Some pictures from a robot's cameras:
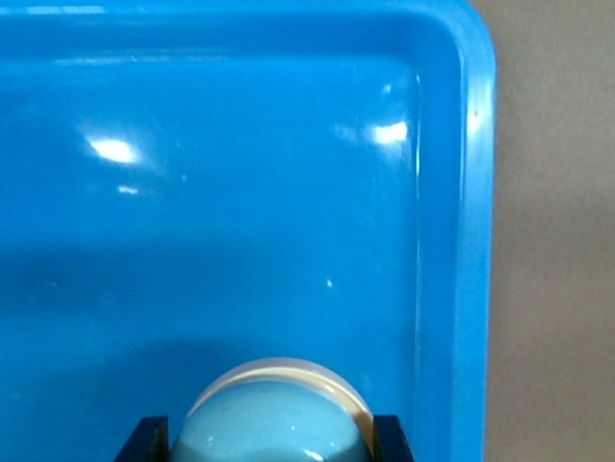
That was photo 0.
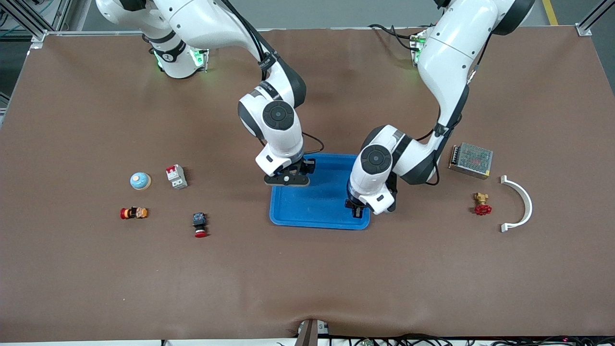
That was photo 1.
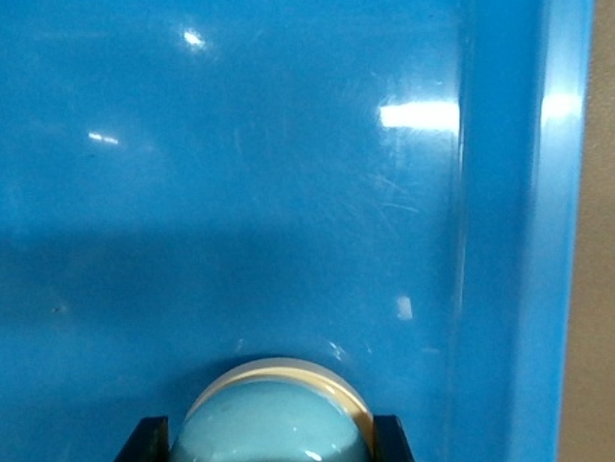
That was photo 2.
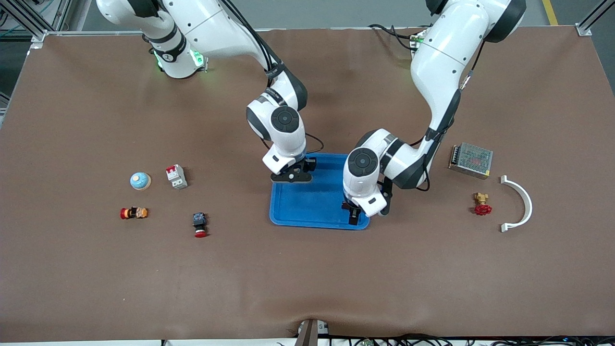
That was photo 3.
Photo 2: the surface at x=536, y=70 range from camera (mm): 143
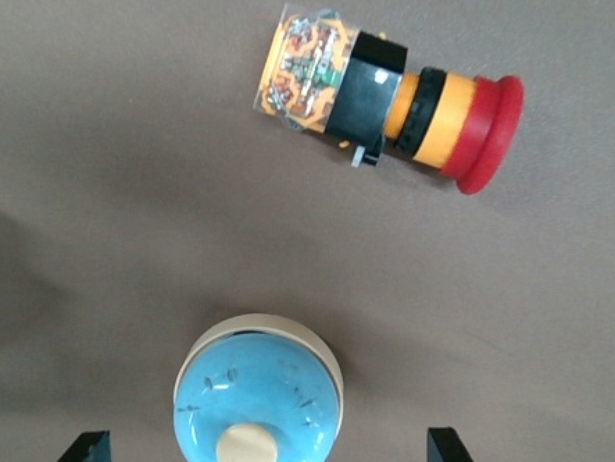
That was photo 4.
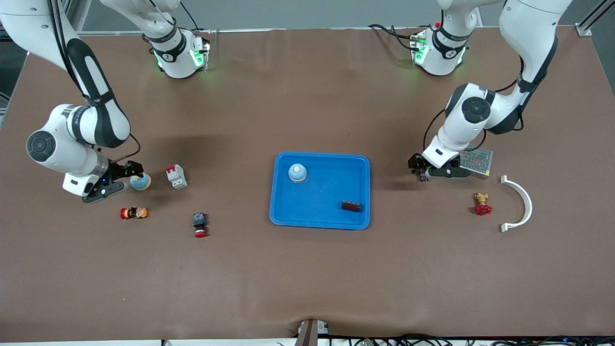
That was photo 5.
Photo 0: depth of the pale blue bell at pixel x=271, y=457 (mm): 132
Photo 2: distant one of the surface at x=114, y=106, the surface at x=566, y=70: surface at x=114, y=106
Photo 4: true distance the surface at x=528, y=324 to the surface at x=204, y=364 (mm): 120
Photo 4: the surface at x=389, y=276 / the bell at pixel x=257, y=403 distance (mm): 66
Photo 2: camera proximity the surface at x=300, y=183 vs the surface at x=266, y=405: surface at x=266, y=405
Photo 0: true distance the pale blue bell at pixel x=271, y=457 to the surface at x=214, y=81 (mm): 165
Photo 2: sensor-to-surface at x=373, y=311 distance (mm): 175
